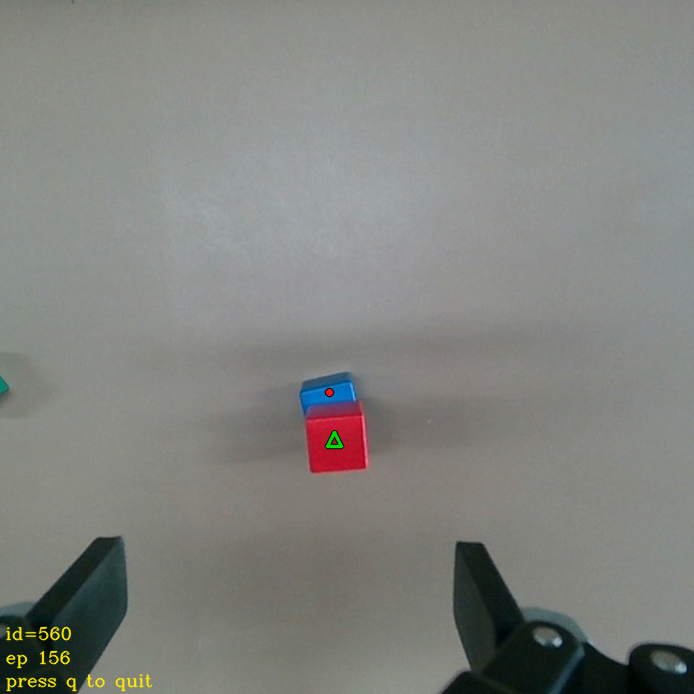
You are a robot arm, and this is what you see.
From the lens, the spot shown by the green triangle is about 47 centimetres away.
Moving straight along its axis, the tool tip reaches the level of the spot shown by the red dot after 35 centimetres.
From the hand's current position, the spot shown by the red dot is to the right.
